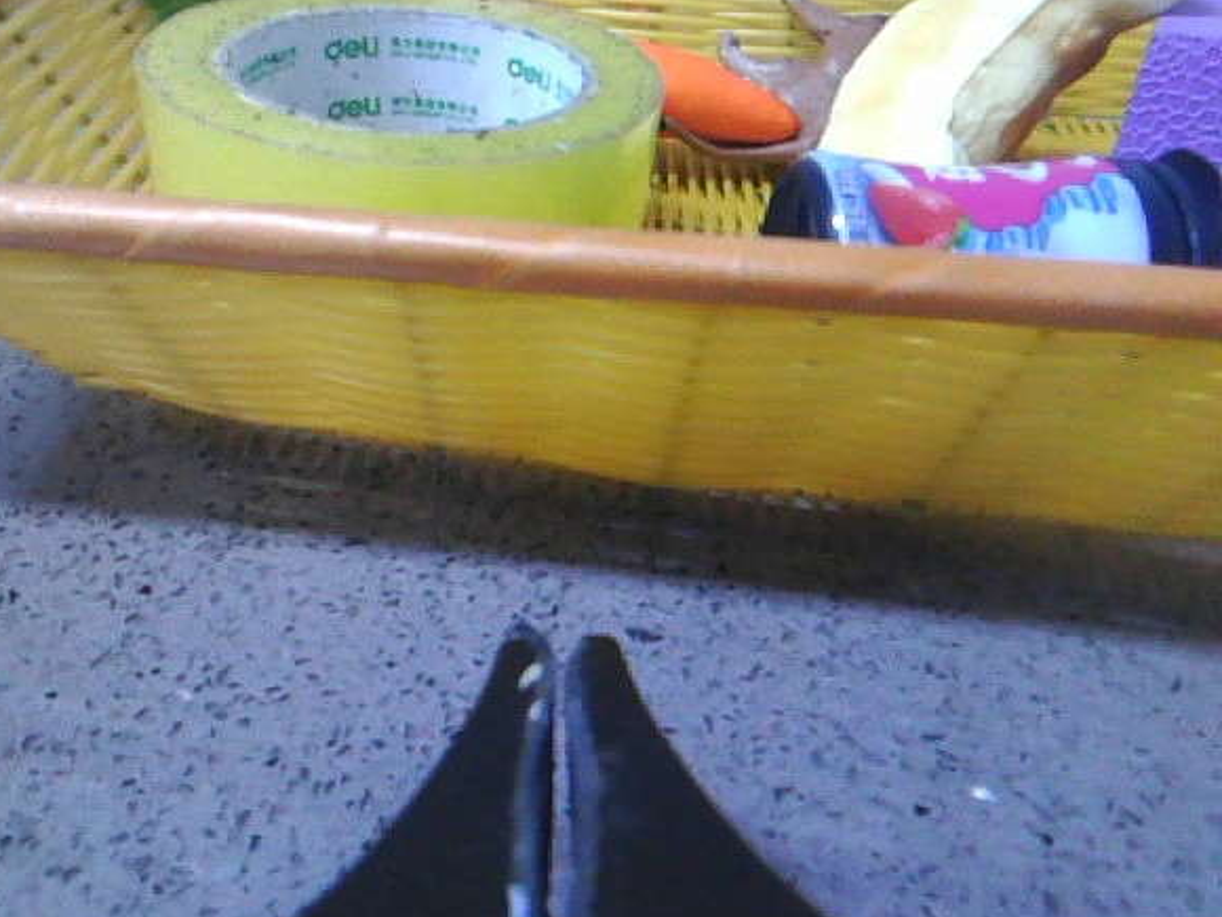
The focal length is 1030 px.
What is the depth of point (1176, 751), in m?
0.16
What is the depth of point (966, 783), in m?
0.16
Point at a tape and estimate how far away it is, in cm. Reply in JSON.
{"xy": [386, 102], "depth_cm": 26.7}
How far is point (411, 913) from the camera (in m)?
0.07
